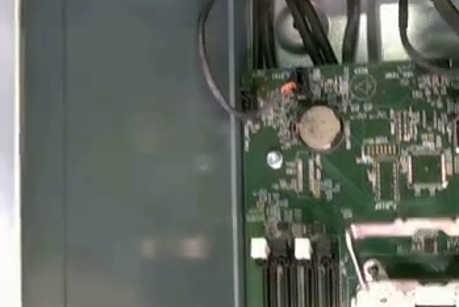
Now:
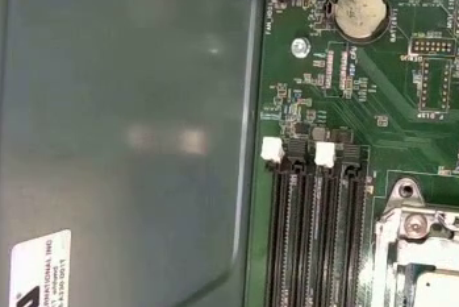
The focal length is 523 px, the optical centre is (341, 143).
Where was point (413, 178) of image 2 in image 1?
[377, 259]
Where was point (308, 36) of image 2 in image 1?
[279, 149]
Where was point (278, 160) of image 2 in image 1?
[265, 256]
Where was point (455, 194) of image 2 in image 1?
[413, 269]
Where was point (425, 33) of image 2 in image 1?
[374, 139]
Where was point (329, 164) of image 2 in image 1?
[307, 256]
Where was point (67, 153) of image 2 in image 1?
[107, 294]
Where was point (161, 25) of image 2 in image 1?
[163, 176]
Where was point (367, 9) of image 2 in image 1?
[325, 125]
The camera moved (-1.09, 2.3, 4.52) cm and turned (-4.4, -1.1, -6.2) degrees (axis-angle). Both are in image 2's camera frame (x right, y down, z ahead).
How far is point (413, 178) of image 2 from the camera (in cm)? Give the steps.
Match in image 1: (377, 259)
Lens distortion: small
With the camera's turn undone = (377, 259) rotated by (4.4, 1.1, 6.2) degrees = (376, 221)
Shift in y = 221 - 178 = 43 px
Pixels from centre = 221 - 143 = 78 px
Depth = (focal length × move down - pixels from centre × move ahead) / shift = (523 × 2.3 - 78 × 4.52) / 43 = (1202.9 - 352.56) / 43 = 850.34 / 43 = 19.8 cm
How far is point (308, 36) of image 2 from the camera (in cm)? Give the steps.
Match in image 1: (279, 149)
Lens distortion: small
With the camera's turn undone = (279, 149) rotated by (4.4, 1.1, 6.2) degrees = (291, 103)
Shift in y = 103 - 36 = 67 px
Pixels from centre = 103 - 143 = -40 px
Depth = (focal length × move down - pixels from centre × move ahead) / shift = (523 × 2.3 - (-40) × 4.52) / 67 = (1202.9 - (-180.8)) / 67 = 1383.7 / 67 = 20.7 cm
